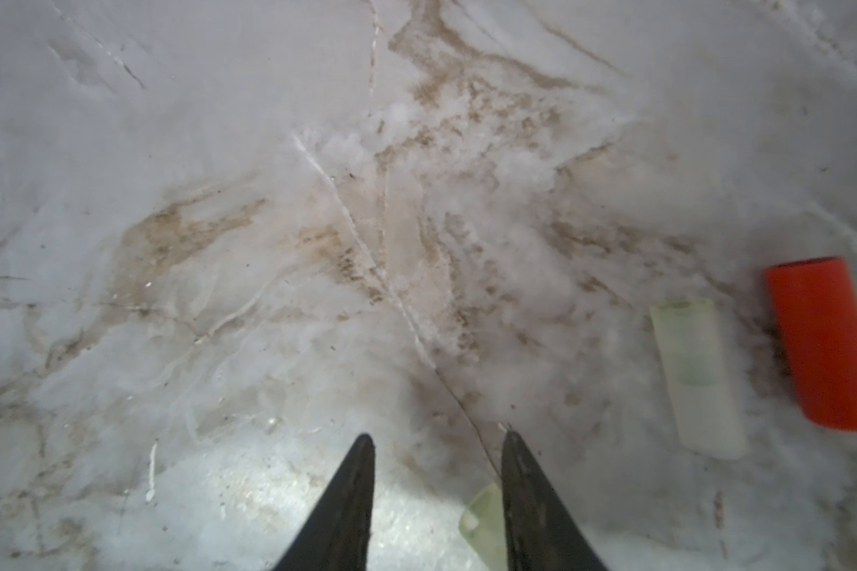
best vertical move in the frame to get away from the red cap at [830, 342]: down
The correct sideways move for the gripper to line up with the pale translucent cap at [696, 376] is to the right.
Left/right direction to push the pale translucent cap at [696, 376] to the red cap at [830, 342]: right.
